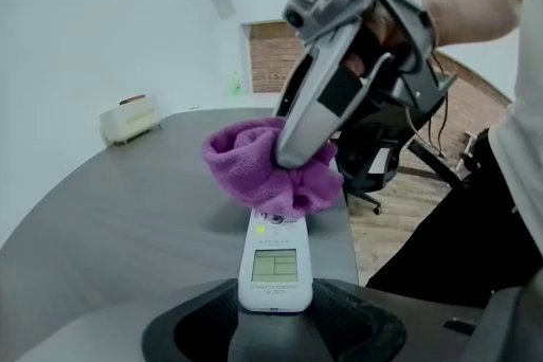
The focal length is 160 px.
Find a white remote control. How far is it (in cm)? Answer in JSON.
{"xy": [275, 271], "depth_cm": 9.9}
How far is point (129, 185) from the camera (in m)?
0.224
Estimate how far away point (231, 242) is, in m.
0.145
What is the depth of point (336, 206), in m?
0.177
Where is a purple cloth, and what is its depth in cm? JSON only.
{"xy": [238, 155], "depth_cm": 9.9}
